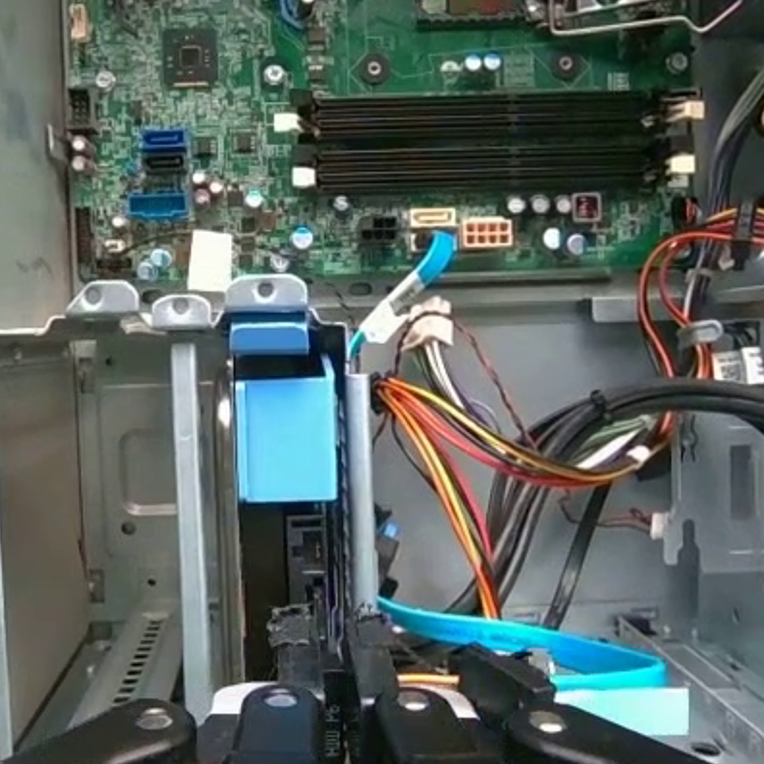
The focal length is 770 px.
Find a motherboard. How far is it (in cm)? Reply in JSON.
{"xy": [317, 80], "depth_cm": 29.6}
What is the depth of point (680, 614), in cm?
31.5
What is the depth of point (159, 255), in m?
0.291
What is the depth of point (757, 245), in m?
0.269
